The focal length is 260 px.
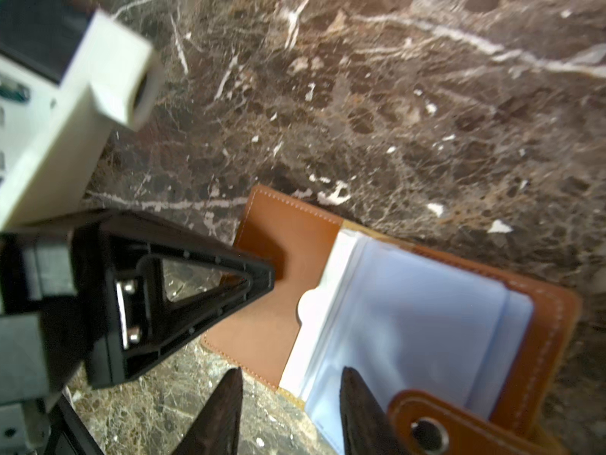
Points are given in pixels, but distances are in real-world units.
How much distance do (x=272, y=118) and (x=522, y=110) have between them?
14.7 cm

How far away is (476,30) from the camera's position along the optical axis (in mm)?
149

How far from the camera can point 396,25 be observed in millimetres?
169

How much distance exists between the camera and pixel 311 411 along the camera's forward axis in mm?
136

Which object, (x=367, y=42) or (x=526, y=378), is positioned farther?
(x=367, y=42)

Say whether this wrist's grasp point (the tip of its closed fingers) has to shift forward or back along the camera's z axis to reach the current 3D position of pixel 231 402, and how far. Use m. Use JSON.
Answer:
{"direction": "back", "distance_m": 0.020}

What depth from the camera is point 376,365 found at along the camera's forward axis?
0.125 m

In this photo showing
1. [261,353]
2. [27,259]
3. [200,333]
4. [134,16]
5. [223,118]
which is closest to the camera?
[27,259]

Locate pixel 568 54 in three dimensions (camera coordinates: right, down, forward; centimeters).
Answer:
(12.5, -7.7, 13.1)

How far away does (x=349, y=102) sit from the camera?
172 mm

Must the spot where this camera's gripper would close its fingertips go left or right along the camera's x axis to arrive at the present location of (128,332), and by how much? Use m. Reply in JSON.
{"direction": "left", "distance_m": 0.067}

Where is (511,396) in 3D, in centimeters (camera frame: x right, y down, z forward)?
(7.7, 5.9, 9.7)

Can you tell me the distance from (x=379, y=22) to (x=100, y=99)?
169mm

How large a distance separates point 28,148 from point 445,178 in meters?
0.182

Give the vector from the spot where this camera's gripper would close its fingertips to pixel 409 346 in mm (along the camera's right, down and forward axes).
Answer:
(55, -2, 27)

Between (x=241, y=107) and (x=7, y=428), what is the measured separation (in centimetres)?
20.7

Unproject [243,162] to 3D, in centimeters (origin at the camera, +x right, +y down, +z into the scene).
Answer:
(-4.7, -4.7, 19.8)

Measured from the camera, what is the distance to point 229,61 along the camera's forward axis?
0.225 meters

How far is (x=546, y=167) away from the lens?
0.126 metres

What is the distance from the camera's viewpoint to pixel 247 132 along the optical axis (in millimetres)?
202

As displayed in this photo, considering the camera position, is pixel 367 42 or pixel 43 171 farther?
pixel 367 42

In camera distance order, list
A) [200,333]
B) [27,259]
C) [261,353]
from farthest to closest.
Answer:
[261,353] > [200,333] > [27,259]

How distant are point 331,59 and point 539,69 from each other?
0.114 m

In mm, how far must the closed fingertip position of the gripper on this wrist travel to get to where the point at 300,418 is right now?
74

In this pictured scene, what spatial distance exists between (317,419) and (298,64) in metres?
0.218

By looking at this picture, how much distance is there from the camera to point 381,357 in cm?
12.4
